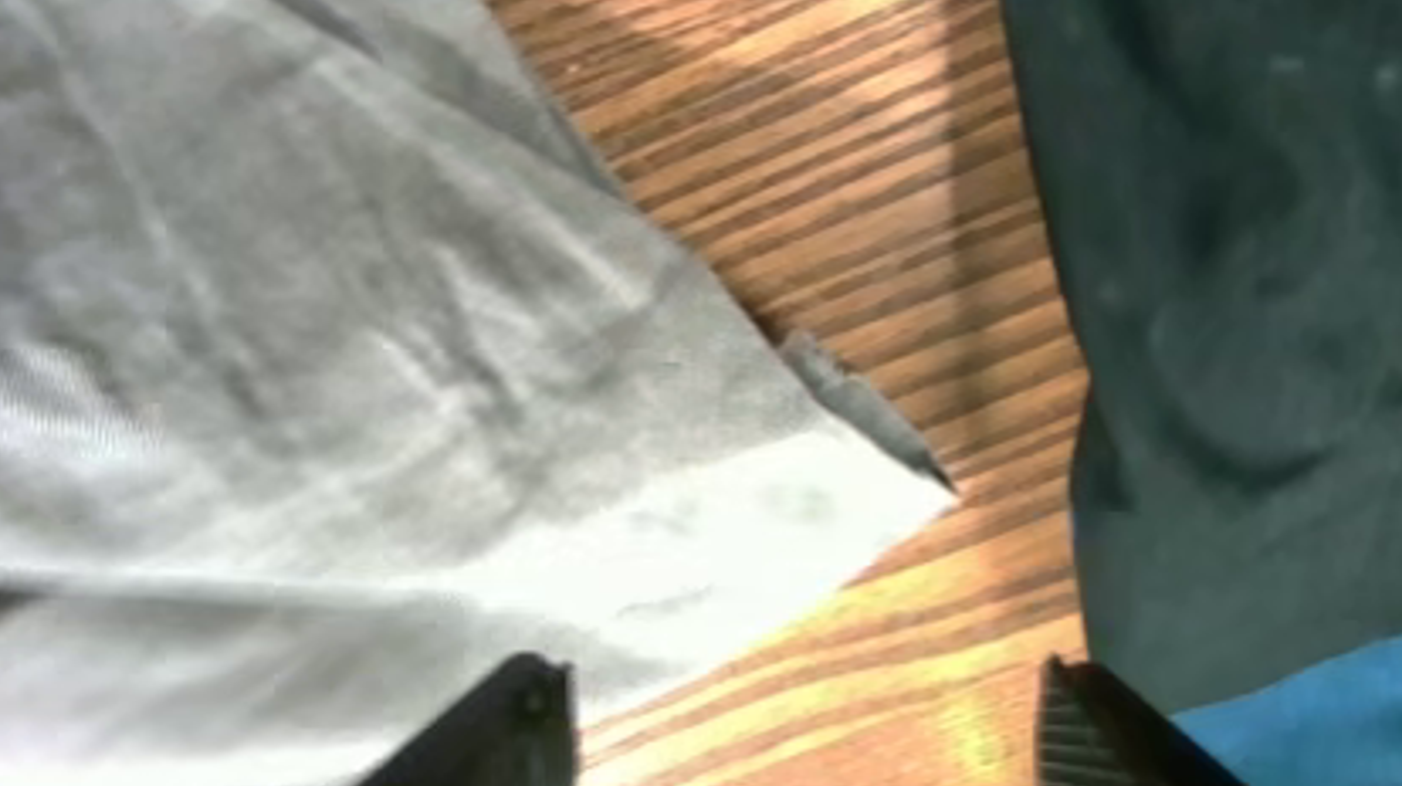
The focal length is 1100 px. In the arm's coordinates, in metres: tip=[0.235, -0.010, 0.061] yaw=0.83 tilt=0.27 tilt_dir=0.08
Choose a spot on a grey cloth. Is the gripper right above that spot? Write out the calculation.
Grey cloth: at (262, 411)
Going straight down, the gripper lands at: (705, 264)
Offset right in the picture ≈ -0.062 m
Offset up in the picture ≈ -0.016 m
Picture right, in the arm's axes = (cos(yaw), sin(yaw)) = (cos(0.83), sin(0.83)) = (0.675, 0.738)
Picture up, in the arm's axes = (-sin(yaw), cos(yaw)) = (-0.738, 0.675)
Move = offset right × picture right + offset up × picture up = -0.062 × (0.675, 0.738) + (-0.016) × (-0.738, 0.675) = (-0.030, -0.057) m
New position = tip + move = (0.235, -0.010) + (-0.030, -0.057) = (0.205, -0.067) m
Length of the move = √((-0.030)² + (-0.057)²) = 0.064 m
Lined up (within 0.02 m)? 0.064 ≥ 0.02, so no
